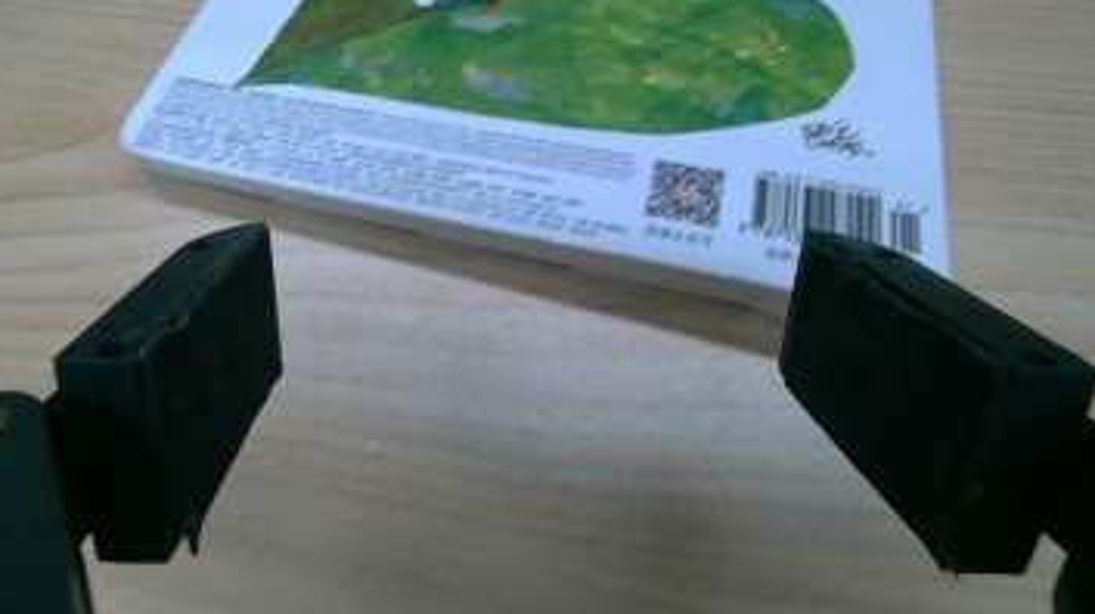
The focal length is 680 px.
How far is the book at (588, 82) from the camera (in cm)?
15.9
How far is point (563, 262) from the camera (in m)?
0.140
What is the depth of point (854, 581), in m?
0.114
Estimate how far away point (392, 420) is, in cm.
13.3
